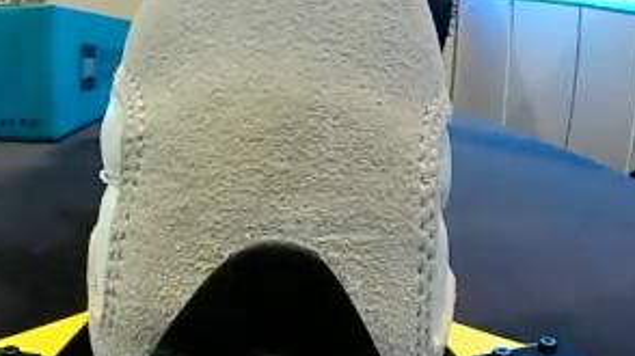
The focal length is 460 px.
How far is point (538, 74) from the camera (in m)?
2.113
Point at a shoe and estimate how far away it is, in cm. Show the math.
Pixel: (279, 104)
Edge pixels: (102, 144), (449, 164)
Span in pixels = sqrt((449 - 102)^2 + (164 - 144)^2) = 348 px
Actual span ≈ 6.5 cm
Distance = focal length * actual span / span in pixels = 460 * 6.5 / 348 = 8.6 cm
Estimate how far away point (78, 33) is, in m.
0.479
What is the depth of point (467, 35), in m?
2.069
